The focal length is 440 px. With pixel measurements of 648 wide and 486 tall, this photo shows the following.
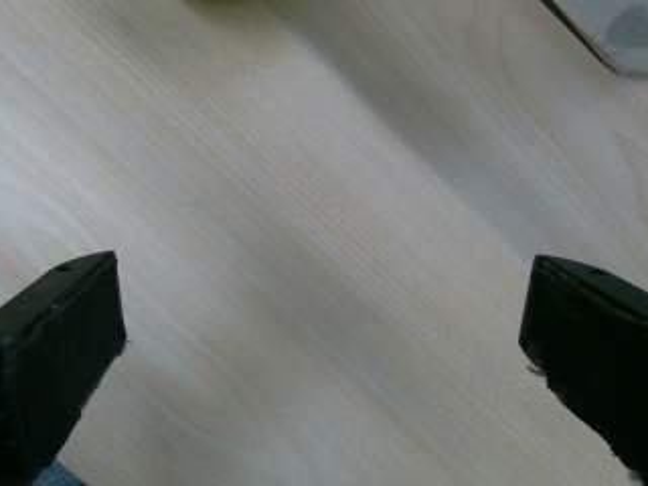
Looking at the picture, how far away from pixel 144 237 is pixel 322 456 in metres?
0.118

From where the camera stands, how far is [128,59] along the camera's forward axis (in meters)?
0.166

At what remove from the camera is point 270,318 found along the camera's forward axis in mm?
180

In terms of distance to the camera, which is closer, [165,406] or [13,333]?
[13,333]

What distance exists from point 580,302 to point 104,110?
0.168 m

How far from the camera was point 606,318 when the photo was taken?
0.075 metres

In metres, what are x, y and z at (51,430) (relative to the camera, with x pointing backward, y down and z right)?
(-0.064, 0.029, -0.042)

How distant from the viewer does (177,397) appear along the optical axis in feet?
0.577

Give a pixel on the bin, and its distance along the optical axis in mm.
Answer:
(632, 35), 174 mm

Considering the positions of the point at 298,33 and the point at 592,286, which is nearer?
the point at 592,286

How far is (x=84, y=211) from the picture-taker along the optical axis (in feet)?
0.546

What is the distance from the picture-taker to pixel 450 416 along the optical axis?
19.5 cm

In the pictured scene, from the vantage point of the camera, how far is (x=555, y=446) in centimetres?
20.3

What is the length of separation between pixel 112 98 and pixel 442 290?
15.6 cm

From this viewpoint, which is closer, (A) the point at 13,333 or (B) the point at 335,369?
(A) the point at 13,333

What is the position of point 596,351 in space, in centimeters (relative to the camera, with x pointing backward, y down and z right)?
(-7.7, 1.8, 4.5)

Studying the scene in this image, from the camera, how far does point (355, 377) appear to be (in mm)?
187
